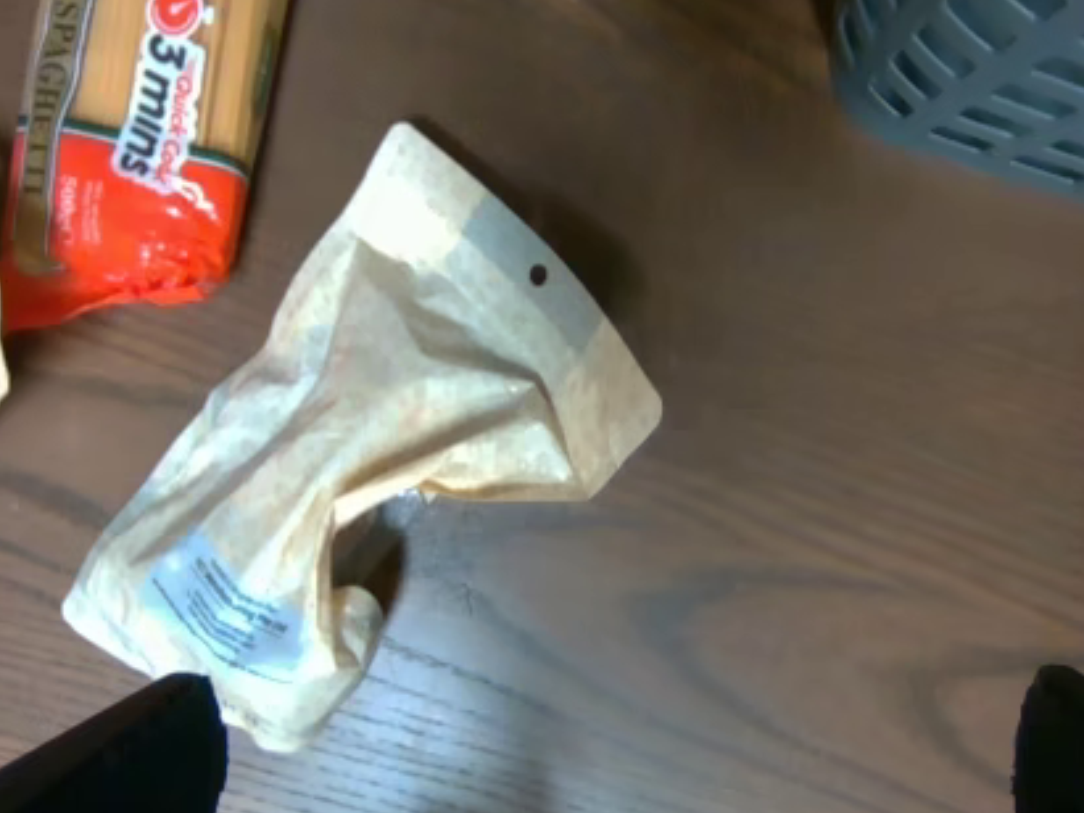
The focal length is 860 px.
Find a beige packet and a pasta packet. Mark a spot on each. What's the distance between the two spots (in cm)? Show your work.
Beige packet: at (447, 381), depth ≈ 29.4 cm
Pasta packet: at (149, 93), depth ≈ 29.5 cm
Gap in the image plane ≈ 14.4 cm
Depth gap = 29.5 - 29.4 = 0.1 cm
Total distance = sqrt(gap in the image plane^2 + depth gap^2) = sqrt(14.4^2 + 0.1^2) = 14.4 cm
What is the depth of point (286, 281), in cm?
33.1
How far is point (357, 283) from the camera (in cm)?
31.7
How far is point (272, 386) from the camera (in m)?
0.316
